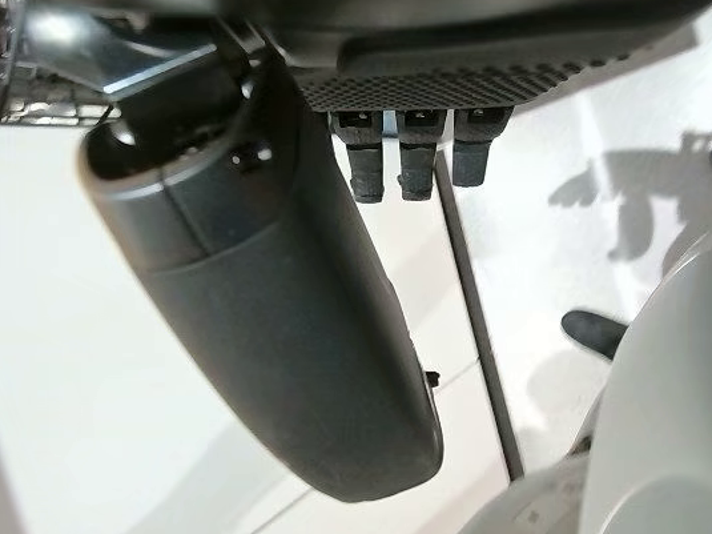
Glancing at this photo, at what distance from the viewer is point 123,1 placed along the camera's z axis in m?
0.04

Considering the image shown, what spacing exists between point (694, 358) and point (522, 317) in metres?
0.72

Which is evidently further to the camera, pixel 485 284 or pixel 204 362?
pixel 485 284

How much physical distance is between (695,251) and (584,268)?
62.3cm

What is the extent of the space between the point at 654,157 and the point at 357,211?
0.69m

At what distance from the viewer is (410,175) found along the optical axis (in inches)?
6.96

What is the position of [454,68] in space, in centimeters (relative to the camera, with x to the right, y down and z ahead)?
(1.6, -3.3, 6.5)

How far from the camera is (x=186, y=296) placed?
6.1 centimetres

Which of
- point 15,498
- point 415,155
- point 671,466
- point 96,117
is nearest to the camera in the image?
point 671,466

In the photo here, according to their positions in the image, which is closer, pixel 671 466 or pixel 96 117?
pixel 671 466

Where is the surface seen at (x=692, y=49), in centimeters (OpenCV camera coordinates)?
(47.6, -30.7, 53.1)

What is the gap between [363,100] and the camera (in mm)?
84

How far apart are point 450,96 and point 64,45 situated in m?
0.07

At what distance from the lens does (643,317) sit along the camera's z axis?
0.11 metres

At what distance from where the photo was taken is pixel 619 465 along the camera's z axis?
0.09m

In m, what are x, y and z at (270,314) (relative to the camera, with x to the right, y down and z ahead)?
(-0.014, 0.008, 0.064)

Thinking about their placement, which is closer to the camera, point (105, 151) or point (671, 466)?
point (105, 151)

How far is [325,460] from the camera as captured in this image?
0.287 ft

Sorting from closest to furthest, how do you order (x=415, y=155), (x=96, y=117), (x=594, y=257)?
(x=415, y=155)
(x=96, y=117)
(x=594, y=257)

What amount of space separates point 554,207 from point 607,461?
68.0 centimetres

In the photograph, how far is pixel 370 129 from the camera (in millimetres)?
133

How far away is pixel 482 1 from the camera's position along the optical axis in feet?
0.15

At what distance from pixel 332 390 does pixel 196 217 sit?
4.0 centimetres
